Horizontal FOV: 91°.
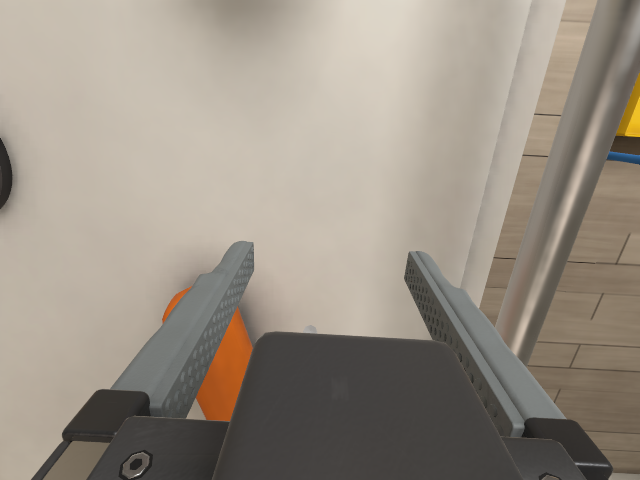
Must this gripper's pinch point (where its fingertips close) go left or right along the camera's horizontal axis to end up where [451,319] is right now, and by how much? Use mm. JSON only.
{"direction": "right", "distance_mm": 41}

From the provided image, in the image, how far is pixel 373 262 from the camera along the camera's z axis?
0.291m

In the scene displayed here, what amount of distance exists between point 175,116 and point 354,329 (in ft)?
0.821

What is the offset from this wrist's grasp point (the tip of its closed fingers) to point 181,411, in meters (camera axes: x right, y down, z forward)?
(-0.042, 0.034, -0.086)

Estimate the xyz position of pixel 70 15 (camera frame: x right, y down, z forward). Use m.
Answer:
(-0.177, -0.159, 0.223)

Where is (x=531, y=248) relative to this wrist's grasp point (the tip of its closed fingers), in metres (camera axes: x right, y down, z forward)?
(0.124, -0.006, 0.024)

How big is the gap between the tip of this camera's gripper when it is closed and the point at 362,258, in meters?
0.126

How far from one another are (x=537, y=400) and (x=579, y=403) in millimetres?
1992

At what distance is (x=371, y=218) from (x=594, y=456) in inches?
8.66

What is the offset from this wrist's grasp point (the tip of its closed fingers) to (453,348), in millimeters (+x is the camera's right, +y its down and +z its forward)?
(39, 26, -62)

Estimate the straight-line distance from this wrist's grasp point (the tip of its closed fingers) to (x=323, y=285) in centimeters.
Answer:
13.7

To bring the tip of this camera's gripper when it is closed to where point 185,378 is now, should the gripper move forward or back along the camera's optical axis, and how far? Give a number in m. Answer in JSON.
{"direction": "back", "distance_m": 0.084}

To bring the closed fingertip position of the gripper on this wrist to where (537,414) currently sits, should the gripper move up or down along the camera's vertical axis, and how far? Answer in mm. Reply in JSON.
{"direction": "down", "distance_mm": 30}

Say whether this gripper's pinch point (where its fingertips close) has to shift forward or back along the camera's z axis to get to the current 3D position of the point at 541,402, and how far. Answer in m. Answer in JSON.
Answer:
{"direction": "back", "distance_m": 0.090}

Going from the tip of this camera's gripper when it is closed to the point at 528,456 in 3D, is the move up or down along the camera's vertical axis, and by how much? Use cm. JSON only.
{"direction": "down", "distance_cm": 2.7}

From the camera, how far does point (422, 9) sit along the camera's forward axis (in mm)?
218

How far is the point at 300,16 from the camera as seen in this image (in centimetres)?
22.1

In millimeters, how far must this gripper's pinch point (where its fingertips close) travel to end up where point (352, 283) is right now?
137

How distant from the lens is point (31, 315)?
32.0cm

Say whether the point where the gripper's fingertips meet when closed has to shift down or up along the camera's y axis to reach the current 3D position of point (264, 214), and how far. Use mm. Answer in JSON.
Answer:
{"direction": "up", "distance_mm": 33}
